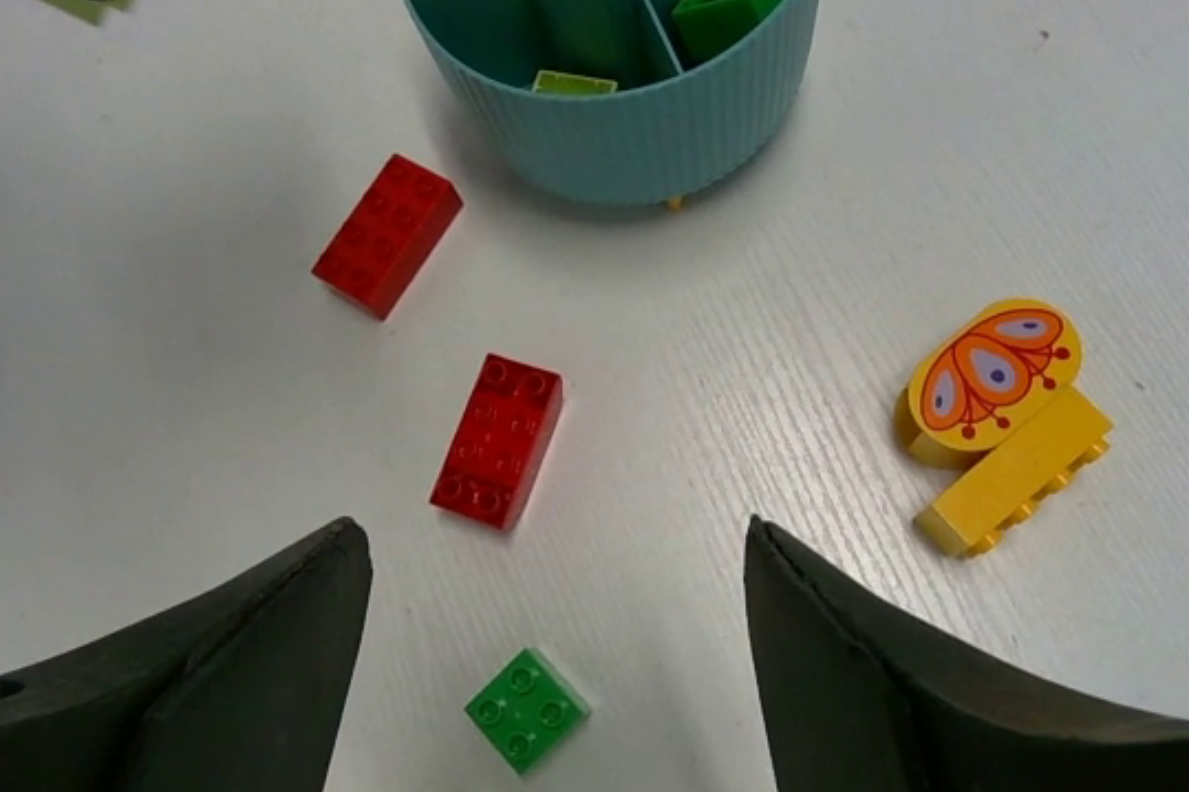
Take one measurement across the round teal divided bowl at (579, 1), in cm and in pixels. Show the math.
Physical size ≈ 13.2 cm
Opposite edges: (433, 54), (808, 54)
Size in pixels = 808 − 433 = 375 px
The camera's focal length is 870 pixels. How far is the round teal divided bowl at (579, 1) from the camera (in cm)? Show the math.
Depth = focal length × physical size ÷ size in pixels = 870 × 13.2 ÷ 375 = 30.6 cm
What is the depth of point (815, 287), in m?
0.344
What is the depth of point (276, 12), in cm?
42.3
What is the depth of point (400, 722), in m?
0.330
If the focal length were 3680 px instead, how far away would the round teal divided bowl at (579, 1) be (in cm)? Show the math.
Depth = focal length × physical size ÷ size in pixels = 3680 × 13.2 ÷ 375 = 129.5 cm
